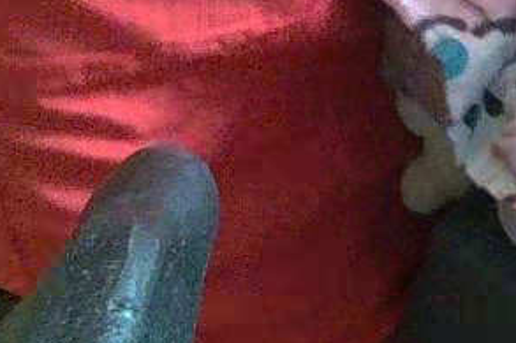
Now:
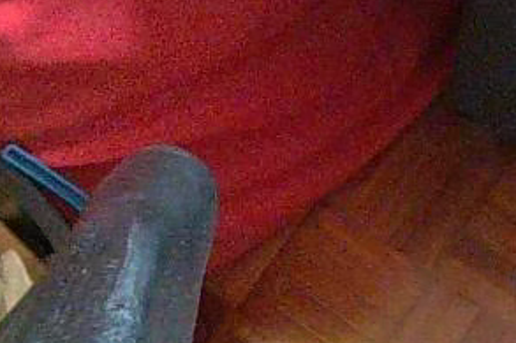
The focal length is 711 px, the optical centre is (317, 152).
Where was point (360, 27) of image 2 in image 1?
[338, 258]
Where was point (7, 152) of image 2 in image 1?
hidden
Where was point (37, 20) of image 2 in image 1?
hidden
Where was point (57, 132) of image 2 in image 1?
hidden
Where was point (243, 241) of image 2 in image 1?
out of view
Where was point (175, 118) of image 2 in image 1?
hidden
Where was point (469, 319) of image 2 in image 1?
out of view
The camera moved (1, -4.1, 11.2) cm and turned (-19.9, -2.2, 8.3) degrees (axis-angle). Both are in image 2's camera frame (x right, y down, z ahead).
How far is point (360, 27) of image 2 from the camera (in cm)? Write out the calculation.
Match in image 1: (338, 258)
Lens distortion: small
Without the rotation = (338, 258) rotated by (19.9, 2.2, -8.3) degrees = (363, 3)
Shift in y = 3 - 27 = -24 px
Pixels from centre = 3 - 152 = -149 px
Depth = (focal length * move down - pixels from centre * move ahead) / shift = (711 * (-4.1) - (-149) * 11.2) / (-24) = (-2915.1 - (-1668.8)) / (-24) = -1246.3 / (-24) = 51.9 cm
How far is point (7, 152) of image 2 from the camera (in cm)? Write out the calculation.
Match in image 1: hidden, so can't triangulate
Depth: about 36.7 cm
